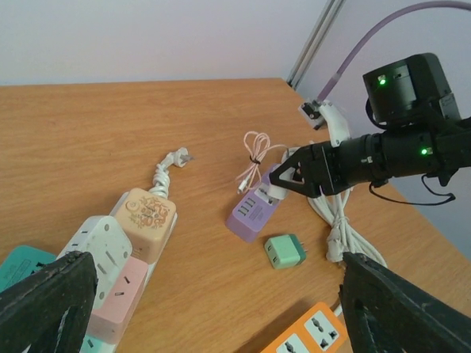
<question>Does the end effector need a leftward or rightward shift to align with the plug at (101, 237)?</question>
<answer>left</answer>
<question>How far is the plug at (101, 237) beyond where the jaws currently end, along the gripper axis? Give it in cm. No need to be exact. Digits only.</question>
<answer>13</answer>
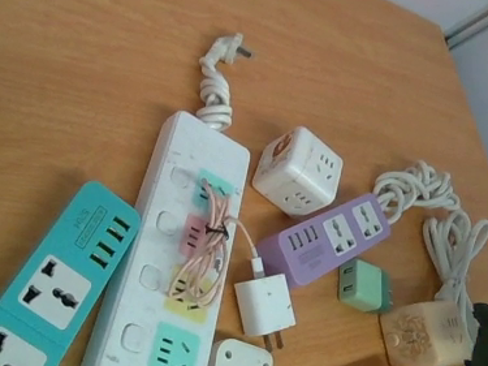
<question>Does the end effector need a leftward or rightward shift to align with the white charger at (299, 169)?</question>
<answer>right</answer>
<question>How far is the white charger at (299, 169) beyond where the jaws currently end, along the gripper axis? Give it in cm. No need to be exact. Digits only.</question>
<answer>32</answer>
